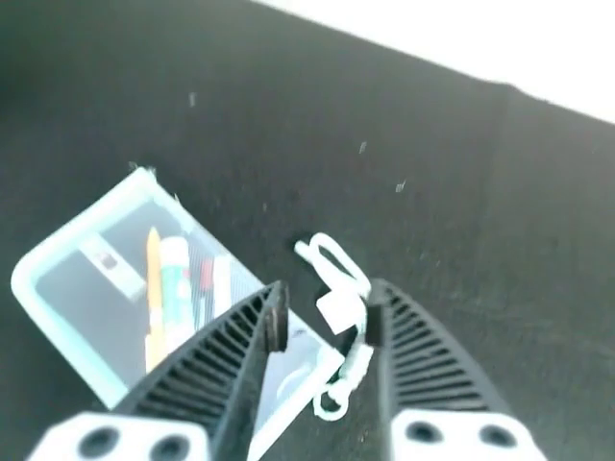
front-most of the point at 77,404, the point at 529,348: the point at 77,404
the pouch at 141,287 camera distance: 313 mm
the strap at 332,262 camera range: 348 mm
depth at the point at 516,319: 350 mm
